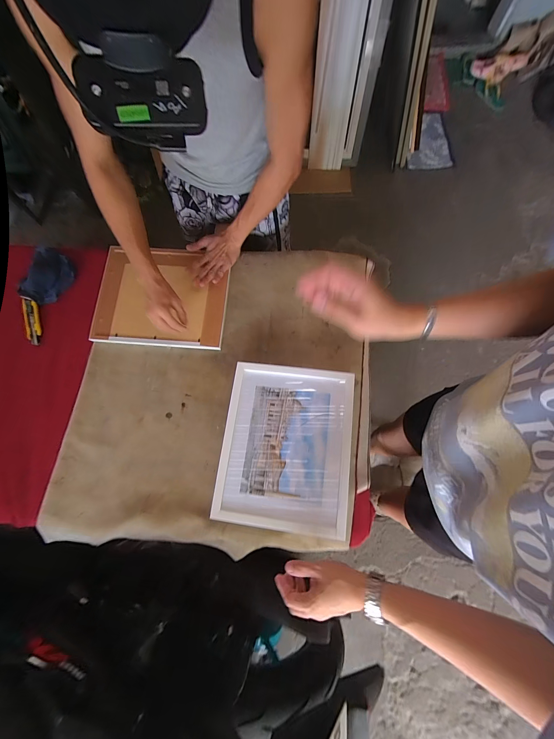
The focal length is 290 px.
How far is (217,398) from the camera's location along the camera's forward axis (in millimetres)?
679

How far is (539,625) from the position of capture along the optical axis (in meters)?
0.240

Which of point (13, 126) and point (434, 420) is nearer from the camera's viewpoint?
point (434, 420)

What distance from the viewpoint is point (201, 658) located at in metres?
0.820

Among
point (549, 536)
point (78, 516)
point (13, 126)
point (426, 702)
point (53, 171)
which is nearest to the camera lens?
point (549, 536)

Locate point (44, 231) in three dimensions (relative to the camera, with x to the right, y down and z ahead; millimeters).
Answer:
(-1316, -780, 1625)

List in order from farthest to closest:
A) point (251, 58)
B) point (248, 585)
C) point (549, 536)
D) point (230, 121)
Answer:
point (248, 585), point (230, 121), point (251, 58), point (549, 536)

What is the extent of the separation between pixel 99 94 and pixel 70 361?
64.7 cm

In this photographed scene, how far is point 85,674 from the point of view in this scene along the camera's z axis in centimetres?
55.1

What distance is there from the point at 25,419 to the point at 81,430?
0.166 meters

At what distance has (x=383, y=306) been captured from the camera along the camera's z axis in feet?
1.171

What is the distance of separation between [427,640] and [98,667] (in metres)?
0.657

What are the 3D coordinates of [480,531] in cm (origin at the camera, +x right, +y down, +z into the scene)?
(23.6, 18.8, 33.2)

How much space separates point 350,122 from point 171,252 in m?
1.518

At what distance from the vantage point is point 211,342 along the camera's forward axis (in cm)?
70.5

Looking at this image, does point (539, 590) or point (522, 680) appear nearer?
point (539, 590)

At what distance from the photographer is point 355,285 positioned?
0.348m

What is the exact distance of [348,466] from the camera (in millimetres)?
612

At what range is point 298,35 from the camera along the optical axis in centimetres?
38.3

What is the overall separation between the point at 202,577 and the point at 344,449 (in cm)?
79.7

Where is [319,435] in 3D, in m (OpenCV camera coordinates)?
(0.093, 0.144, 0.620)

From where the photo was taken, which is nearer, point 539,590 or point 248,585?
point 539,590

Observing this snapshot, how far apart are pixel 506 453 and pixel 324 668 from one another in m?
0.837
